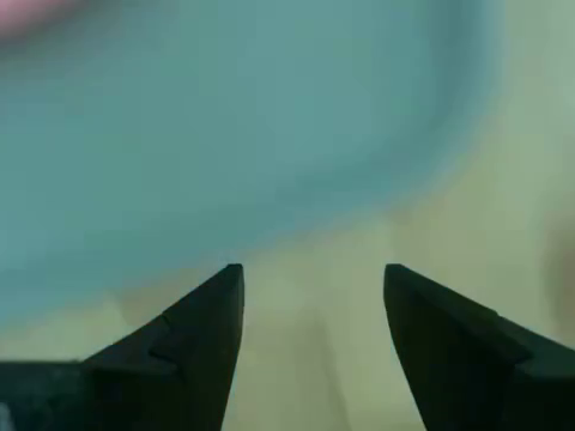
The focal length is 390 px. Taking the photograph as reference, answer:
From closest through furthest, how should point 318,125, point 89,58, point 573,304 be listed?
point 89,58 < point 318,125 < point 573,304

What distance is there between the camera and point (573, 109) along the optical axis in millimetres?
213

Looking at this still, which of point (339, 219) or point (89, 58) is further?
point (339, 219)

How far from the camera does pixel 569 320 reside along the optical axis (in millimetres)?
243

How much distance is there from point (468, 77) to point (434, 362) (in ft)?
0.516

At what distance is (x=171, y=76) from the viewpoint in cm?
16.2

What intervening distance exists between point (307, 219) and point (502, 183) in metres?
0.111

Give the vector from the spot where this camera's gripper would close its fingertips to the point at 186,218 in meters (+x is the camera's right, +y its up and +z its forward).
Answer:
(-0.053, 0.018, 0.065)

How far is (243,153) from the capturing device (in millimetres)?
176

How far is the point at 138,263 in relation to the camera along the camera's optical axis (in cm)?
17.3

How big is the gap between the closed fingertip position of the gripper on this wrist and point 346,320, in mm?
107

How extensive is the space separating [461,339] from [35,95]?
17.1cm

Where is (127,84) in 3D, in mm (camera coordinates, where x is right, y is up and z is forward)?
(-66, 54, 159)

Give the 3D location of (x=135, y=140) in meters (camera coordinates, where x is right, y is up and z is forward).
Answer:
(-0.065, 0.032, 0.164)

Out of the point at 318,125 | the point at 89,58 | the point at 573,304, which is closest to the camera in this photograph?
the point at 89,58

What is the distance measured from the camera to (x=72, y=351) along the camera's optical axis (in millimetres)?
175

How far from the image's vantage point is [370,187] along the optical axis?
0.634 feet

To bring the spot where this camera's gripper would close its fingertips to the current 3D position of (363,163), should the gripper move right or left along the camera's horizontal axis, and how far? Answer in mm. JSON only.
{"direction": "right", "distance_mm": 30}

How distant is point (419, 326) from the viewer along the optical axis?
3.37 inches

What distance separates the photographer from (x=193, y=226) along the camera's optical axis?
17.6 centimetres

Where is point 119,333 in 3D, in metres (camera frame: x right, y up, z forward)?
(-0.079, -0.055, 0.179)

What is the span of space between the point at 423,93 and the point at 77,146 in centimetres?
15.9

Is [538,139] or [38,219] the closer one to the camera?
[38,219]

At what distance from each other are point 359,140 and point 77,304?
0.496 feet

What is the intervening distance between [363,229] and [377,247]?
13mm

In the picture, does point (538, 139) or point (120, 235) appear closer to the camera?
point (120, 235)

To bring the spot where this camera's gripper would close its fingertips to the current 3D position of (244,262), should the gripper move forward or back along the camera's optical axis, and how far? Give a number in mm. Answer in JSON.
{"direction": "forward", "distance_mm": 77}
